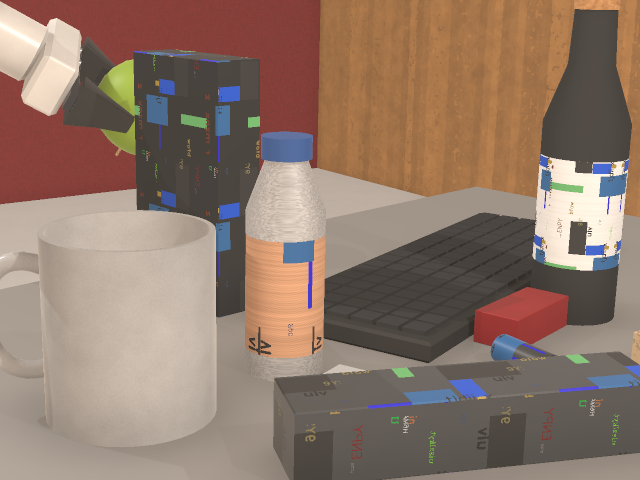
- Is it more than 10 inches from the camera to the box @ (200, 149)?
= Yes.
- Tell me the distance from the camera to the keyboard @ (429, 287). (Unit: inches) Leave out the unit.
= 29.5
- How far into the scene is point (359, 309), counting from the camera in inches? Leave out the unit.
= 27.7
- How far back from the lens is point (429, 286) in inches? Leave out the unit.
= 29.6
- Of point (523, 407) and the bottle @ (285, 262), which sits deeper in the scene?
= bottle @ (285, 262)
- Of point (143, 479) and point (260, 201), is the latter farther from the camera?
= Yes.
